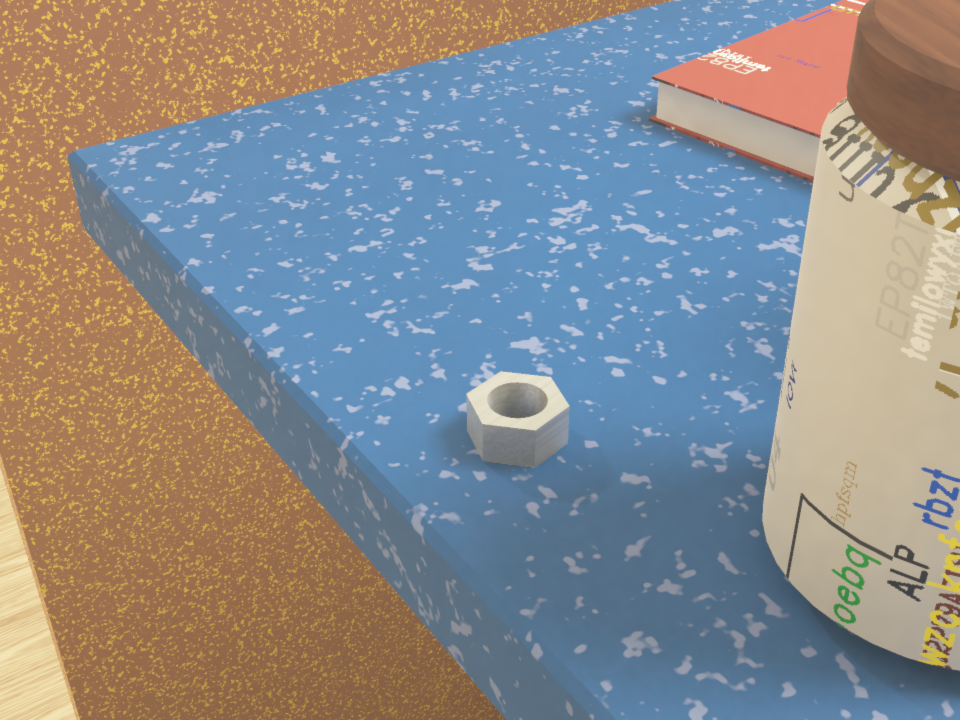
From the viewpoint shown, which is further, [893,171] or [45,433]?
[45,433]

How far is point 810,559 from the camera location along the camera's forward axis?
0.21 metres

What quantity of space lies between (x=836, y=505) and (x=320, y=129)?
0.25 meters

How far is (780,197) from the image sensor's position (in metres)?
0.36

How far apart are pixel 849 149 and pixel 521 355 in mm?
122

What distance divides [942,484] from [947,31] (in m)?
0.07

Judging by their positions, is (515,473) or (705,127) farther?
(705,127)

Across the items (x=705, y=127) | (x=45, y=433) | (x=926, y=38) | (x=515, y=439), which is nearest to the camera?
(x=926, y=38)

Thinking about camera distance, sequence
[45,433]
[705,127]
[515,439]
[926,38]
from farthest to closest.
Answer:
1. [45,433]
2. [705,127]
3. [515,439]
4. [926,38]

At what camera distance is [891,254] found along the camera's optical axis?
0.17 meters

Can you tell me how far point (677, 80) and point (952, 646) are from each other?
0.24 metres

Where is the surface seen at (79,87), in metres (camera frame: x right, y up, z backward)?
(-0.223, 0.152, -0.681)

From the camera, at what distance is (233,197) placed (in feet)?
1.18

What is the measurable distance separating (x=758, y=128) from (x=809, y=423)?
0.19 metres

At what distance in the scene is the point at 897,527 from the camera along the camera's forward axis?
192 mm

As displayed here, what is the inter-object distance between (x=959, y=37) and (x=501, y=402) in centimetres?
12.7

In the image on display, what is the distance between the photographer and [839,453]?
196 mm

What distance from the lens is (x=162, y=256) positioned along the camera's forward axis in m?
0.34

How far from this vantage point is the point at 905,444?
0.605ft

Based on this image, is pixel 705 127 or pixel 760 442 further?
pixel 705 127

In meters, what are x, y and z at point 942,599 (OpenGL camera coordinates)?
(0.074, -0.038, -0.195)

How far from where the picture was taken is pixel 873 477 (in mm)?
191

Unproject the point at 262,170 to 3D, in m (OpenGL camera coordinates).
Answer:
(-0.067, 0.058, -0.375)
